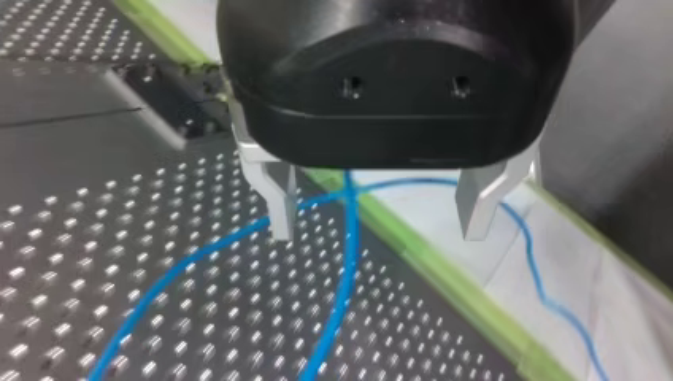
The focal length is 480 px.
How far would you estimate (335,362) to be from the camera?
30.0 cm

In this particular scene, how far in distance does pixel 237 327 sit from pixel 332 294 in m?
0.08

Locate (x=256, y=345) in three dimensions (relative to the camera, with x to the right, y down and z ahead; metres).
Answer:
(-0.050, 0.081, 0.281)

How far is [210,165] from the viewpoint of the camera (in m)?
0.38

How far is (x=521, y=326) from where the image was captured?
0.44m

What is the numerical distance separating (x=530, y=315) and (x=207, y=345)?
0.32 meters

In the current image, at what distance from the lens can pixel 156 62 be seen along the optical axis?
0.46 m

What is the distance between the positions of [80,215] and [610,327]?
516 millimetres

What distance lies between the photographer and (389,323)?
352 mm

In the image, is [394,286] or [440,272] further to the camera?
[440,272]

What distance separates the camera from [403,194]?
51.4 centimetres

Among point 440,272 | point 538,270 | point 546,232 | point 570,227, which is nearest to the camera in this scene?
point 440,272

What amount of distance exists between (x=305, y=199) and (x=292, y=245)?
0.06 metres

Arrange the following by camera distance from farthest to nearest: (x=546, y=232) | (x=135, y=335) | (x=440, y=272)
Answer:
(x=546, y=232)
(x=440, y=272)
(x=135, y=335)

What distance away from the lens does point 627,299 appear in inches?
23.74

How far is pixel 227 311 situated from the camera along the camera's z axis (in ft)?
0.95

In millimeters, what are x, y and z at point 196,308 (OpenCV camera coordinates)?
(-84, 60, 279)

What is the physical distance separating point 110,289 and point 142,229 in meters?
0.05

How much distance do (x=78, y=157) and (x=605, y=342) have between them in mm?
504

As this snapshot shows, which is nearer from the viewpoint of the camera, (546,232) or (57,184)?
(57,184)

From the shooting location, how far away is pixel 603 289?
590mm

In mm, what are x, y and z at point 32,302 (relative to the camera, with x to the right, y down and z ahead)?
(-151, 47, 236)

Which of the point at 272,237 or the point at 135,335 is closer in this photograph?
the point at 135,335
